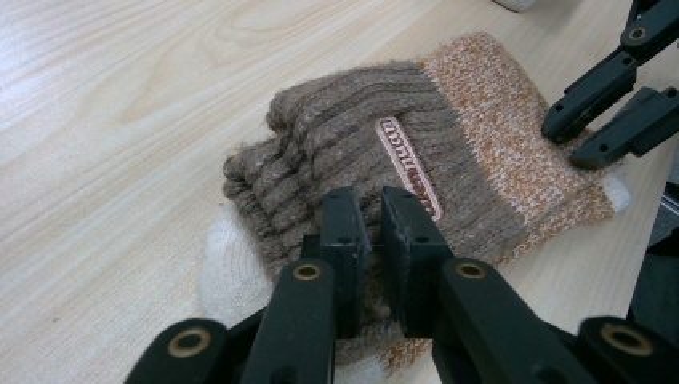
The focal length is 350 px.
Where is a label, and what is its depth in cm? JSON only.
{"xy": [409, 168], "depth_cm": 10.5}
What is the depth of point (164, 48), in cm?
18.9
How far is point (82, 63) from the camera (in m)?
0.175
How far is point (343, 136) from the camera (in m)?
0.106
